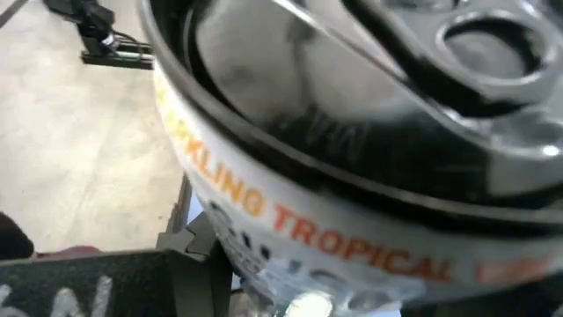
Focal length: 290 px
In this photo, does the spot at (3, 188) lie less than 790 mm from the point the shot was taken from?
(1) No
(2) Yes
(1)
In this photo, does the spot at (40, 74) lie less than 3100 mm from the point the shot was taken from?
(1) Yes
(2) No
(1)
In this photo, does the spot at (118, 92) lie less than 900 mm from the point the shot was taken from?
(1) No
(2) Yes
(1)
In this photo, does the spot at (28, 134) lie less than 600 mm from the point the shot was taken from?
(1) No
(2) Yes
(1)
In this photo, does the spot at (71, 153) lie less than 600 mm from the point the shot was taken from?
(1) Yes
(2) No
(2)
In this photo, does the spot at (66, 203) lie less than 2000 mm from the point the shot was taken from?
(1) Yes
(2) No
(1)
